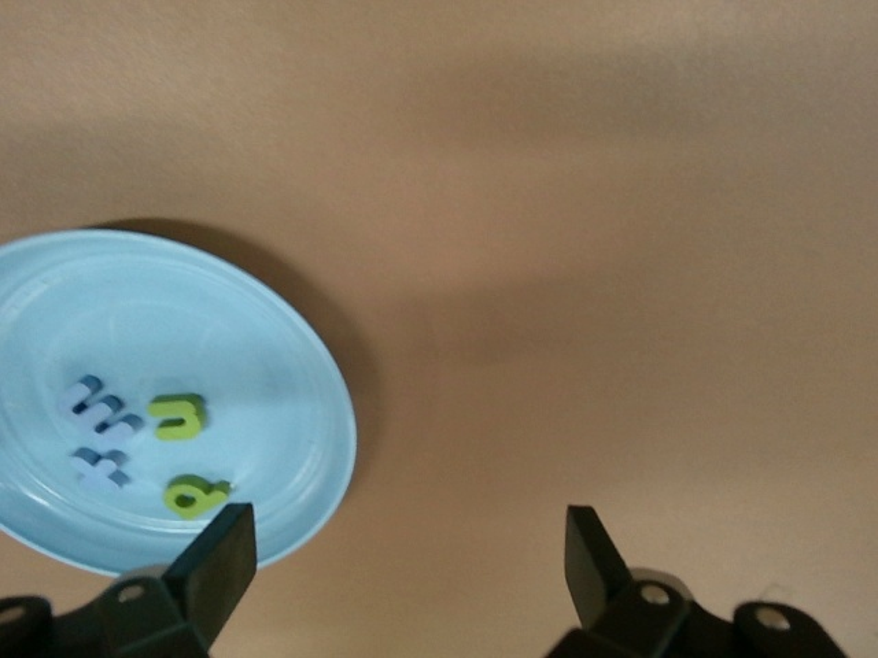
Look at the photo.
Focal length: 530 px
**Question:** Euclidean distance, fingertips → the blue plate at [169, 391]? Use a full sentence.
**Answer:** The distance from the fingertips to the blue plate at [169, 391] is 6.7 in.

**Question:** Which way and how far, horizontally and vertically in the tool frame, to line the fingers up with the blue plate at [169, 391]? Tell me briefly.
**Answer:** Move the gripper 5.1 in left and 1.0 in up.

